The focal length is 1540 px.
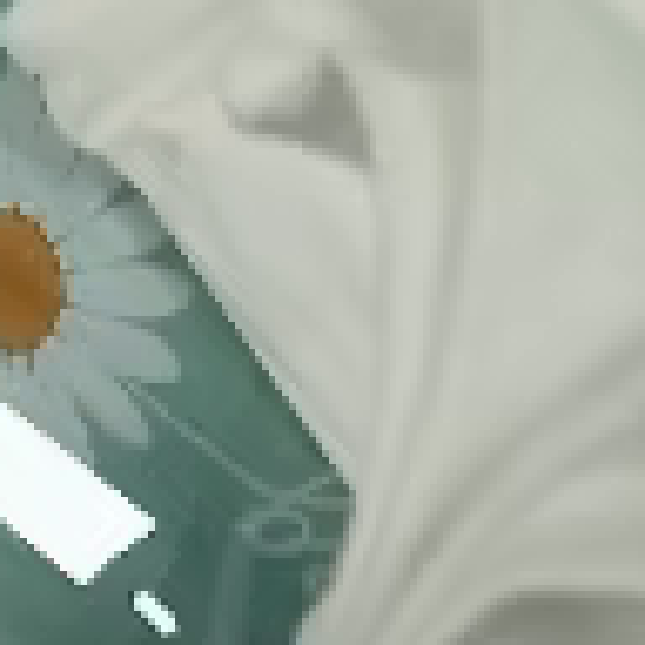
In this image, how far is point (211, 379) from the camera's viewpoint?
1.443ft

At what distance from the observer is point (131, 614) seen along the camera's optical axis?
47.6 centimetres

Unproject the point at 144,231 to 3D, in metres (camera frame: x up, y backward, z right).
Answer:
(0.026, -0.444, -0.051)

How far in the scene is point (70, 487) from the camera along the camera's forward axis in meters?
0.48

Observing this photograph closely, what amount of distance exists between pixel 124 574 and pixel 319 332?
123 millimetres

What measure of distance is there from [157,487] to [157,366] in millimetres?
37

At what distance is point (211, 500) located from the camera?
447 millimetres

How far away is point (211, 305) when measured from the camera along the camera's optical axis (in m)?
0.44

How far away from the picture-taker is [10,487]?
494 mm

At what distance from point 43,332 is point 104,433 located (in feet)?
0.12

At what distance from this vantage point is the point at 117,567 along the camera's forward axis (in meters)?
0.47

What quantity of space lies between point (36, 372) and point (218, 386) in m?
0.07

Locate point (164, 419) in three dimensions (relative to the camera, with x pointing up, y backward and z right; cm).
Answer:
(-2.9, -45.2, -4.6)

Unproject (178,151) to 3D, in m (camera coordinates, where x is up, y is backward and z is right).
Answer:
(0.045, -0.409, -0.038)

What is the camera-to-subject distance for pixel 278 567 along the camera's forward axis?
1.435 feet

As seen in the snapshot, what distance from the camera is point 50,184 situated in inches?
18.14
